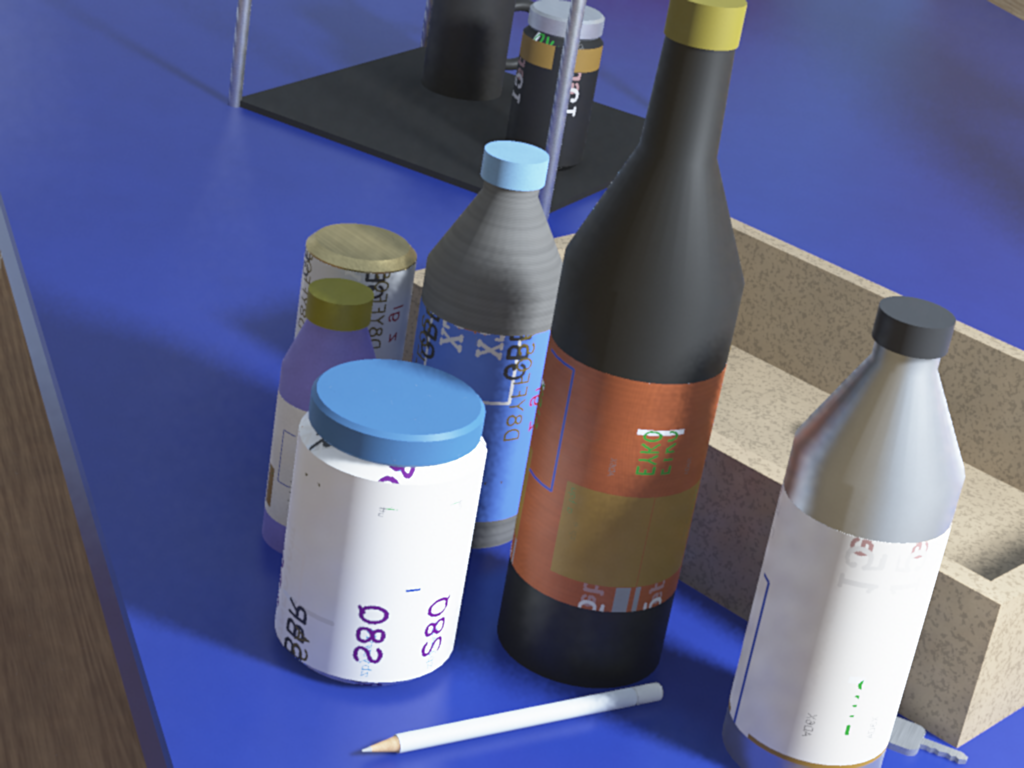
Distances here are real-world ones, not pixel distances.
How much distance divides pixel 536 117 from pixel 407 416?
674 millimetres

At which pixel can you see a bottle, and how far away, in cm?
(631, 383), 79.9 cm

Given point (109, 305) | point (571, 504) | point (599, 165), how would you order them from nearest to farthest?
point (571, 504), point (109, 305), point (599, 165)

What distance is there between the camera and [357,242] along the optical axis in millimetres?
929

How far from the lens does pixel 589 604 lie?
0.844 m

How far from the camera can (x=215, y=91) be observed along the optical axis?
1522mm

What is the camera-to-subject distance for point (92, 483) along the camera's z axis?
3.131 ft

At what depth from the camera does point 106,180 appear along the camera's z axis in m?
1.318

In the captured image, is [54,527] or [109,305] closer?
[109,305]

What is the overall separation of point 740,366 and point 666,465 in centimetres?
38.8

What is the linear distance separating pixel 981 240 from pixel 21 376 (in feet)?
4.423

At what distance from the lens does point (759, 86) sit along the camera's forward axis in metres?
1.777

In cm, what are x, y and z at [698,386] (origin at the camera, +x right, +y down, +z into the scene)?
(7.7, 0.1, 80.8)

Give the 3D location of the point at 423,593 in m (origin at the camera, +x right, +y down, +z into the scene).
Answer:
(-0.037, 0.087, 0.818)

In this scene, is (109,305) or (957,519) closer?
(957,519)

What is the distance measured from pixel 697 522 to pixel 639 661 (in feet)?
0.330

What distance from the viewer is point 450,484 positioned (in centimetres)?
79.9

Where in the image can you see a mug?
[470,47]

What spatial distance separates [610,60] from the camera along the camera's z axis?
1.778 meters
